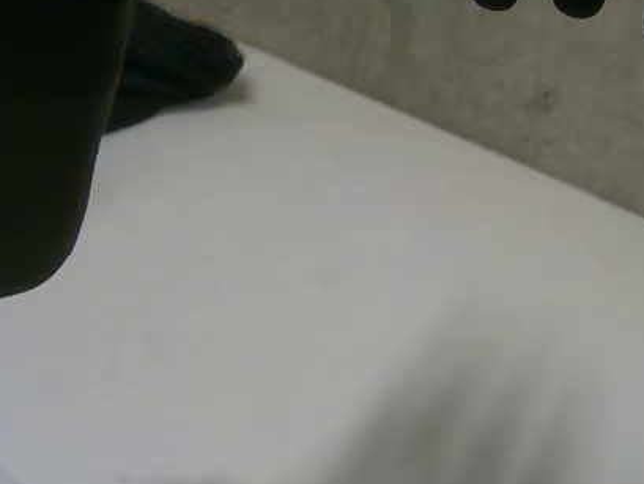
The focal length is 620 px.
**Question:** Does the spot at <422, 483> appear closer to the camera than the spot at <573, 396> in this picture?
**Answer:** yes

**Question:** Is the camera closer to the spot at <189, 150> than to the spot at <19, 301>?
**Answer:** no

**Question:** Give me the range from the camera to the spot at <304, 387>. Reply in plain English.
**Answer:** I'd estimate 0.301 metres.

**Question:** How far does the spot at <134, 391> lie from the point of view of this shot? Reply in plain English.
**Answer:** Depth: 0.280 metres.

**Question:** How far is the spot at <600, 415> from where the picture was taken? Reply in plain English.
**Answer:** It's roughly 0.325 metres from the lens.

**Question:** What's the distance between the spot at <189, 150> and the spot at <19, 301>? Reply in plain English.
**Answer:** That's roughly 0.208 metres.

